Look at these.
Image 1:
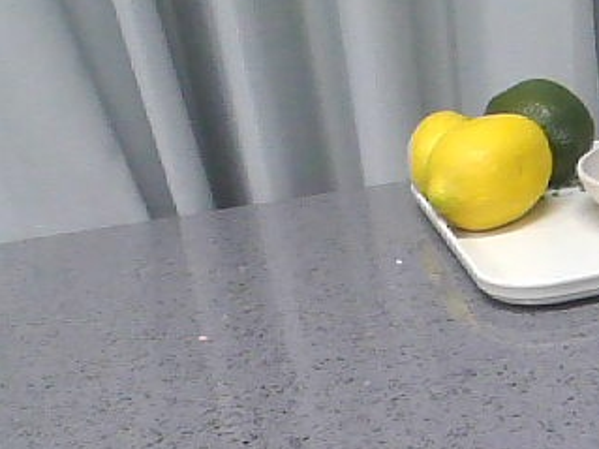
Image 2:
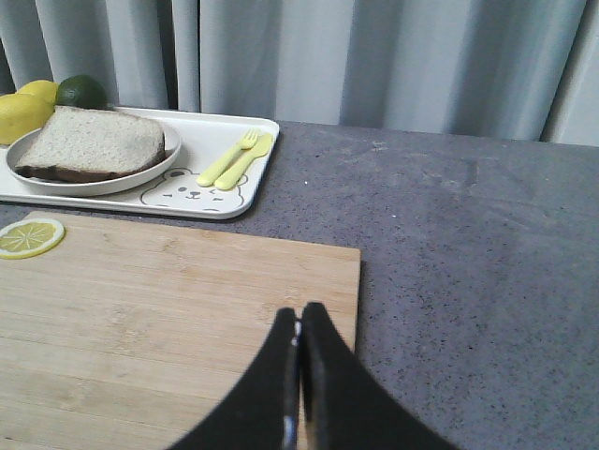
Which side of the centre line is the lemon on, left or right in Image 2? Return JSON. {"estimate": "left"}
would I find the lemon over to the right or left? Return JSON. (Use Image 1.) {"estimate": "right"}
